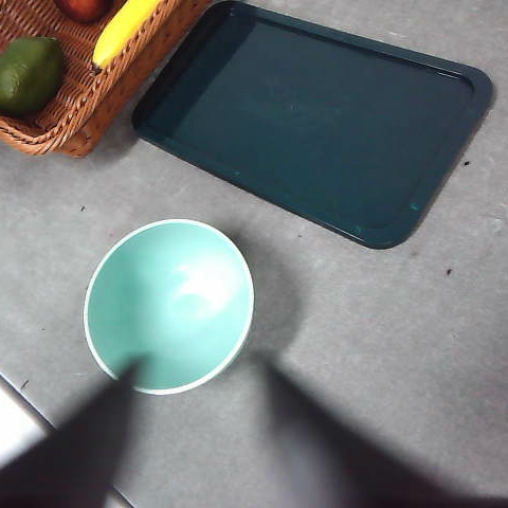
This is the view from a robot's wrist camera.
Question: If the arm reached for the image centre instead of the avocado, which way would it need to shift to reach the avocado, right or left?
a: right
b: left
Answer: b

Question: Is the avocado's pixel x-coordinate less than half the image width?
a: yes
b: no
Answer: a

